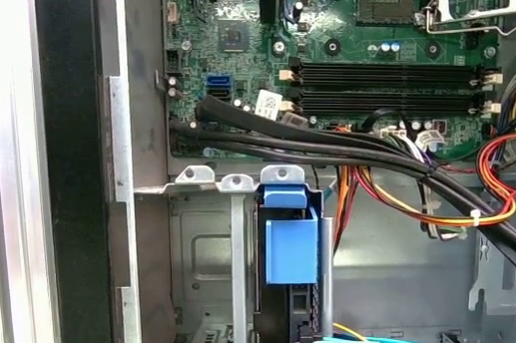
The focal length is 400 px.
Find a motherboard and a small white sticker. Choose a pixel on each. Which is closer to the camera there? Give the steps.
Motherboard: pixel (343, 53), depth ≈ 28.6 cm
Small white sticker: pixel (268, 103), depth ≈ 22.2 cm
Depths: 22.2 < 28.6
Closer: small white sticker
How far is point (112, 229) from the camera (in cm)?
14.3
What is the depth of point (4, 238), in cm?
13.4
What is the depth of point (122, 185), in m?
0.143
